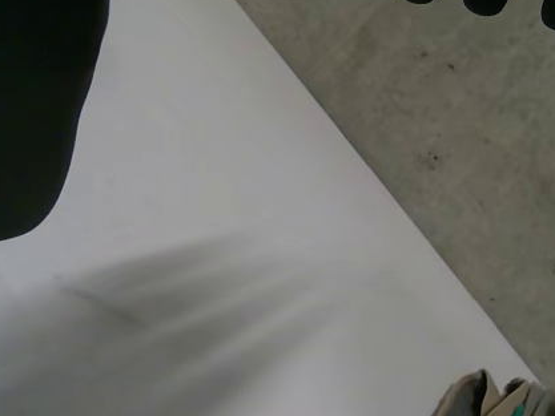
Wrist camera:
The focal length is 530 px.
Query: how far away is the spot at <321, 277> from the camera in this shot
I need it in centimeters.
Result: about 41 cm
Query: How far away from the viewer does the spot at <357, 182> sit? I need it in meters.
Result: about 0.63 m
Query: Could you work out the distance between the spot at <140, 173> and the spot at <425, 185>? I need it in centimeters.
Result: about 44 cm
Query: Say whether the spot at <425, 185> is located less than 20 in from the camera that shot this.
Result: nope
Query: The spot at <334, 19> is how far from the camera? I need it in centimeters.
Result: about 71 cm
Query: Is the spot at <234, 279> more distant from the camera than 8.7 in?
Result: yep
